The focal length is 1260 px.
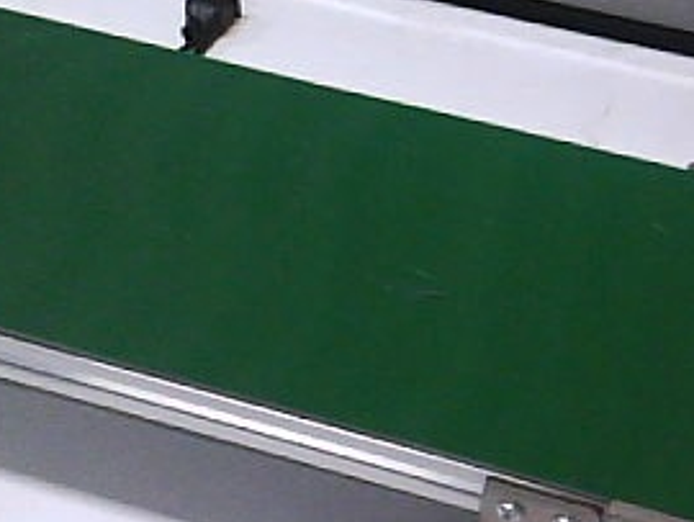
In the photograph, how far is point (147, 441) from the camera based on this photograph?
43.9cm

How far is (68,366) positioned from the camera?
37.7 centimetres

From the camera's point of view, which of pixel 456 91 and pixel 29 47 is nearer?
pixel 29 47

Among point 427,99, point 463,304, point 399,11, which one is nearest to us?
point 463,304

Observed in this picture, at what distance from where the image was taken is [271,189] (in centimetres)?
42.8

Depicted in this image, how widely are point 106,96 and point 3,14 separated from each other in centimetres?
6.6

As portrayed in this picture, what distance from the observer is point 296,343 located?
0.379m

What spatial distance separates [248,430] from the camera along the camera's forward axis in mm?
366

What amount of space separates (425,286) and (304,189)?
0.196 feet

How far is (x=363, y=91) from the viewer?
584 millimetres

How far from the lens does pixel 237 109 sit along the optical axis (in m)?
0.457

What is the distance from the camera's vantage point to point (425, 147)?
1.455 ft

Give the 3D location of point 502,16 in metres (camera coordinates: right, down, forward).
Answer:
(0.078, -0.122, 0.634)

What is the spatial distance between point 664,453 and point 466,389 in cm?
5.9

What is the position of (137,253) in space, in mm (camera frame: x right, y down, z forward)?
(-66, -2, 405)

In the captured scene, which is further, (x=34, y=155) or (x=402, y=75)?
(x=402, y=75)

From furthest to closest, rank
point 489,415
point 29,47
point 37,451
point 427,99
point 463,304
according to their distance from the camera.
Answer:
point 427,99
point 29,47
point 37,451
point 463,304
point 489,415

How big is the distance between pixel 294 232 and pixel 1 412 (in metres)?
0.125

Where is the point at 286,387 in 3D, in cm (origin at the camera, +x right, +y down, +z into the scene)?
(-1.7, 3.7, 36.6)

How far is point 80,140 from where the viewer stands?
1.460ft

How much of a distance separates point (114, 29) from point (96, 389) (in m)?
0.281

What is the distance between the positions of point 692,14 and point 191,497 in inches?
13.55

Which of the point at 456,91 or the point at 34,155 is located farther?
the point at 456,91
